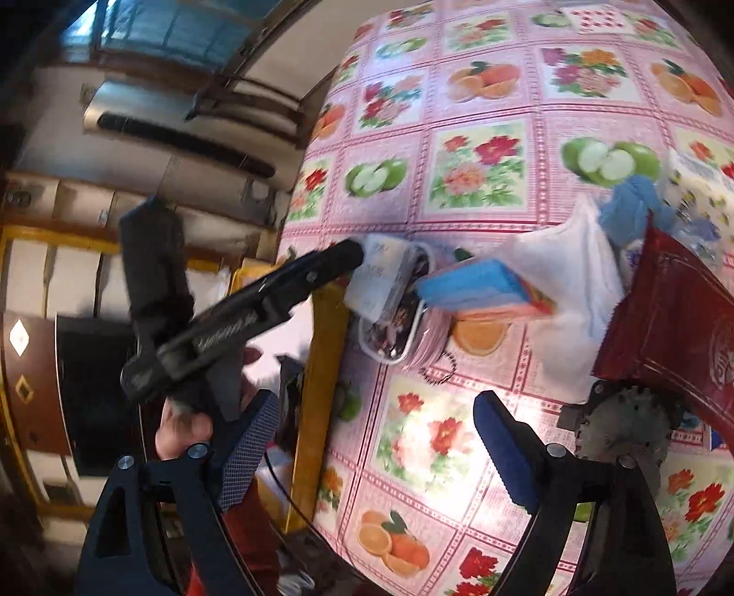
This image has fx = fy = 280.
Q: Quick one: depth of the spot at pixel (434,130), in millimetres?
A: 222 mm
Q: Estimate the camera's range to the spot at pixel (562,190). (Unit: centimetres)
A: 14.7 cm
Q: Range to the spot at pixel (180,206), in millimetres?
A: 1406 mm
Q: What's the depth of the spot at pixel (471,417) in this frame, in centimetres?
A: 18.7 cm
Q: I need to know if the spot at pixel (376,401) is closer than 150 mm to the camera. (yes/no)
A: no
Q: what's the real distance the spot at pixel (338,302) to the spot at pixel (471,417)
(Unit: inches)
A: 5.9 in
